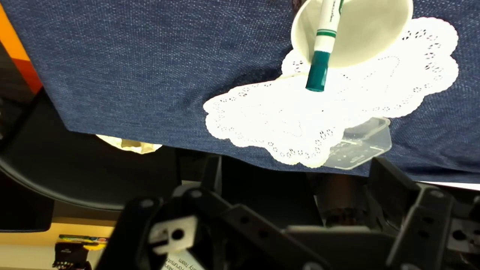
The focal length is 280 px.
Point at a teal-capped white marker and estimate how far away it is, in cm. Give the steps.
Location: (324, 43)
Edge pixels: (314, 43), (333, 46)
Size in the image = √((333 - 314)² + (46 - 43)²) = 19 px
True size ≈ 1.6 cm
Depth = focal length × true size / size in the image = 280 × 1.6 / 19 = 23.6 cm
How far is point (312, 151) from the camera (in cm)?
49.4
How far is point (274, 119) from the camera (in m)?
0.494
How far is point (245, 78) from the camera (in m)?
0.412
